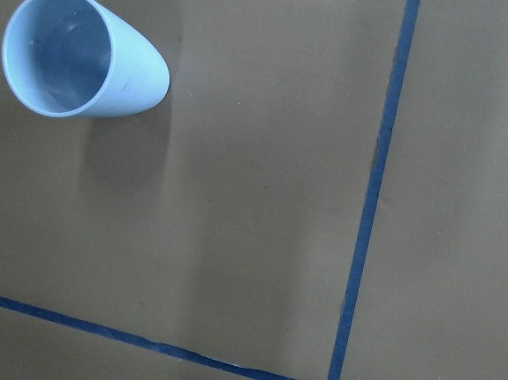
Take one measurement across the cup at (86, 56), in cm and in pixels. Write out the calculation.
Real span ≈ 7.7 cm
Edges: (45, 115), (116, 16)
Apparent span = √((116 - 45)² + (115 - 16)²) = 122 px
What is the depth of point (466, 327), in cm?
32.4
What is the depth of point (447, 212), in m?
0.32
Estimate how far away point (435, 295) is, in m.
0.33
